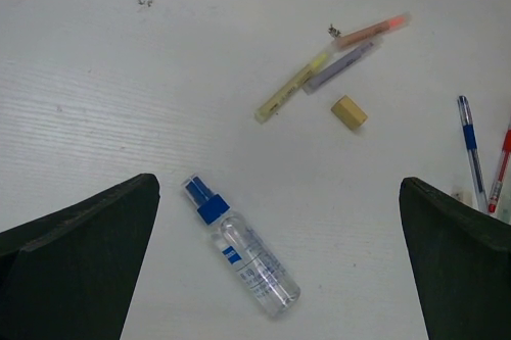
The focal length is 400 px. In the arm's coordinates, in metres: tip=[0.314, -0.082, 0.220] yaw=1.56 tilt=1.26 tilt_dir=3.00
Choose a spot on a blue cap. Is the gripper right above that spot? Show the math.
Blue cap: pixel (213, 209)
Going straight down, the gripper lands at: (194, 239)
Gap right in the image ≈ 0.010 m
Gap up in the image ≈ 0.021 m
Image right, in the arm's axes = (cos(yaw), sin(yaw)) = (cos(1.56), sin(1.56)) = (0.011, 1.000)
Image up, in the arm's axes = (-sin(yaw), cos(yaw)) = (-1.000, 0.011)
Move = gap right * image right + gap up * image up = 0.010 * (0.011, 1.000) + 0.021 * (-1.000, 0.011) = (-0.021, 0.010) m
Target = tip + move = (0.314, -0.082) + (-0.021, 0.010) = (0.293, -0.072) m
Distance to move = sqrt((-0.021)^2 + 0.010^2) = 0.023 m
Lined up (within 0.02 m)? 0.023 >= 0.02, so no
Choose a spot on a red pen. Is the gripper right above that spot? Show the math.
Red pen: pixel (505, 157)
Going straight down, the gripper lands at: (194, 239)
Gap right in the image ≈ 0.352 m
Gap up in the image ≈ 0.107 m
Image right, in the arm's axes = (cos(yaw), sin(yaw)) = (cos(1.56), sin(1.56)) = (0.011, 1.000)
Image up, in the arm's axes = (-sin(yaw), cos(yaw)) = (-1.000, 0.011)
Move = gap right * image right + gap up * image up = 0.352 * (0.011, 1.000) + 0.107 * (-1.000, 0.011) = (-0.103, 0.353) m
Target = tip + move = (0.314, -0.082) + (-0.103, 0.353) = (0.211, 0.271) m
Distance to move = sqrt((-0.103)^2 + 0.353^2) = 0.368 m
Lined up (within 0.02 m)? 0.368 >= 0.02, so no
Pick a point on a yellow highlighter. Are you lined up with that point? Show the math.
Yellow highlighter: pixel (292, 86)
Going straight down, the gripper lands at: (194, 239)
Gap right in the image ≈ 0.081 m
Gap up in the image ≈ 0.150 m
Image right, in the arm's axes = (cos(yaw), sin(yaw)) = (cos(1.56), sin(1.56)) = (0.011, 1.000)
Image up, in the arm's axes = (-sin(yaw), cos(yaw)) = (-1.000, 0.011)
Move = gap right * image right + gap up * image up = 0.081 * (0.011, 1.000) + 0.150 * (-1.000, 0.011) = (-0.149, 0.083) m
Target = tip + move = (0.314, -0.082) + (-0.149, 0.083) = (0.165, 0.001) m
Distance to move = sqrt((-0.149)^2 + 0.083^2) = 0.171 m
Lined up (within 0.02 m)? 0.171 >= 0.02, so no
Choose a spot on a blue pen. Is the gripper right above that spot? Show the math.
Blue pen: pixel (468, 147)
Going straight down, the gripper lands at: (194, 239)
Gap right in the image ≈ 0.298 m
Gap up in the image ≈ 0.113 m
Image right, in the arm's axes = (cos(yaw), sin(yaw)) = (cos(1.56), sin(1.56)) = (0.011, 1.000)
Image up, in the arm's axes = (-sin(yaw), cos(yaw)) = (-1.000, 0.011)
Move = gap right * image right + gap up * image up = 0.298 * (0.011, 1.000) + 0.113 * (-1.000, 0.011) = (-0.110, 0.299) m
Target = tip + move = (0.314, -0.082) + (-0.110, 0.299) = (0.204, 0.217) m
Distance to move = sqrt((-0.110)^2 + 0.299^2) = 0.319 m
Lined up (within 0.02 m)? 0.319 >= 0.02, so no
